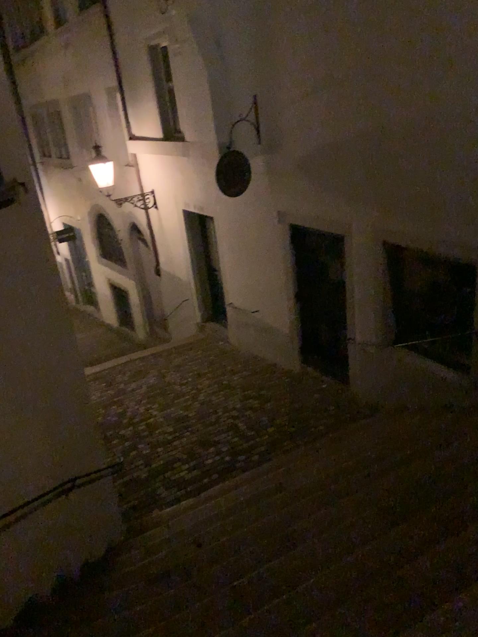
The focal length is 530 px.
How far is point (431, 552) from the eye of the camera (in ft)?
8.07

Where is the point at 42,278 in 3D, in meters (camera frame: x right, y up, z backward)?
(-1.34, 0.22, -3.60)

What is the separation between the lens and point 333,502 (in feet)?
12.1

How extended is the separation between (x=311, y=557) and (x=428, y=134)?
3.60 m

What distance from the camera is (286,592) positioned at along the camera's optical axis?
2.62 meters

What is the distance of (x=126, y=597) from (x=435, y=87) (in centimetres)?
445

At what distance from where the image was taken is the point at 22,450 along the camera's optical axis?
3383 mm

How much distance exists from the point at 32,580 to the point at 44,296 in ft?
6.08

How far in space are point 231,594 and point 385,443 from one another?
2374 mm

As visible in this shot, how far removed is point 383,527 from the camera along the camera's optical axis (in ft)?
9.82

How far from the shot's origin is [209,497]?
15.8 ft

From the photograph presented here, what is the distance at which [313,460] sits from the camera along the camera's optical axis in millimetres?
4926

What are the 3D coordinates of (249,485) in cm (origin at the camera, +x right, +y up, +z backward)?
(10, -157, -475)

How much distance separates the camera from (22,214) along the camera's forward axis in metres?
3.46

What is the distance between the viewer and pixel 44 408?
3.62m

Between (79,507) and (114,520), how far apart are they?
25.2 inches

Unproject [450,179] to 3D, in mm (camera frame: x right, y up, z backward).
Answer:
(1884, 1173, -4660)
